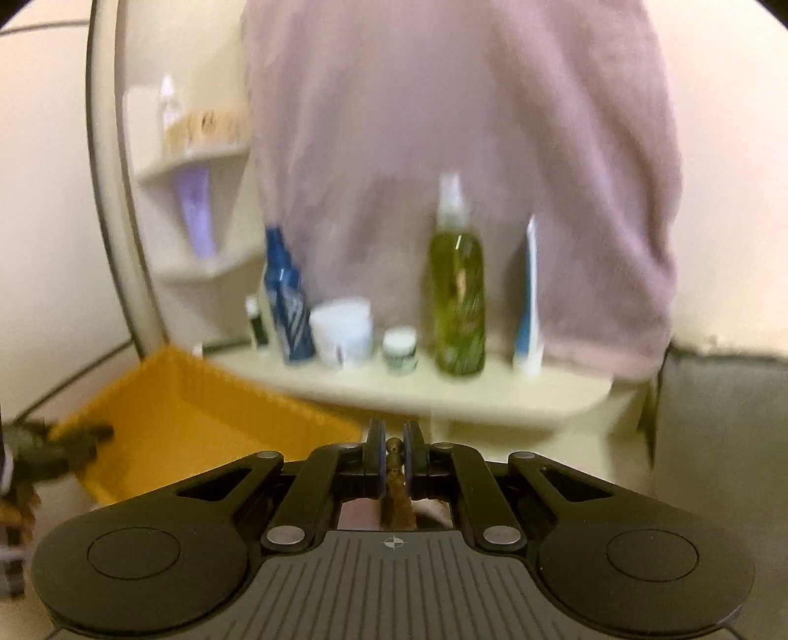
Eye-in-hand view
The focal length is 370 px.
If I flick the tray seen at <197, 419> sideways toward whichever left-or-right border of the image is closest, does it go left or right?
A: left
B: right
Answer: A
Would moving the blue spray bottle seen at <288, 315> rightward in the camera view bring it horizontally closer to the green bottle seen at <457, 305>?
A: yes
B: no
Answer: A
